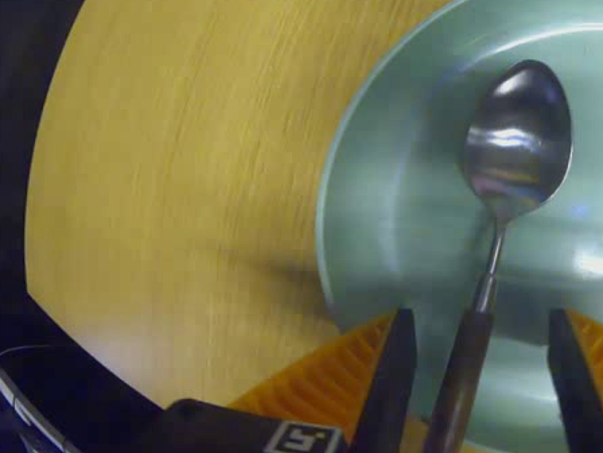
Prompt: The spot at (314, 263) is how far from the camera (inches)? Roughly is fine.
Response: Seen from the camera, the spot at (314, 263) lies at a depth of 8 in.

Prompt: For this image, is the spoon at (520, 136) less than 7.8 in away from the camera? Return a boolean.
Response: true

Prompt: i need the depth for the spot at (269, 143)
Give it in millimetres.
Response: The spot at (269, 143) is at a depth of 220 mm.

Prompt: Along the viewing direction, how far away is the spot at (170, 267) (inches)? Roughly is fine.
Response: Relative to the camera, the spot at (170, 267) sits at a depth of 10 in.

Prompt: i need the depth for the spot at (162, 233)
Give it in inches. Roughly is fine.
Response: Seen from the camera, the spot at (162, 233) lies at a depth of 11 in.

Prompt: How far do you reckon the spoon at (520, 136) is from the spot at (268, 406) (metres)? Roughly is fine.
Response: A string stretched from the spoon at (520, 136) to the spot at (268, 406) would measure 0.13 m.

